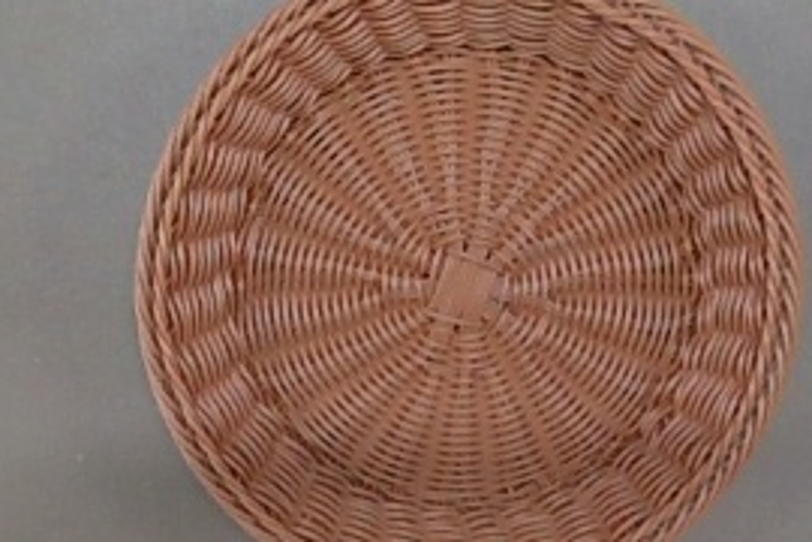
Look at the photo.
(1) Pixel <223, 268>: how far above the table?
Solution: Its height is 0.022 m.
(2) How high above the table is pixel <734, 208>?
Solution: Its height is 0.041 m.
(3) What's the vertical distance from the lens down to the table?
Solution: It's 0.573 m up.
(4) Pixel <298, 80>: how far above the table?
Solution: It's 0.031 m up.
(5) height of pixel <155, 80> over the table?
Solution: Its height is 0.000 m.
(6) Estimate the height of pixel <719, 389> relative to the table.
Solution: Its height is 0.041 m.
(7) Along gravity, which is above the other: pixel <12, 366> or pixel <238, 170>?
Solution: Pixel <238, 170> is higher.
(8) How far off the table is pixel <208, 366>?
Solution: It's 0.035 m up.
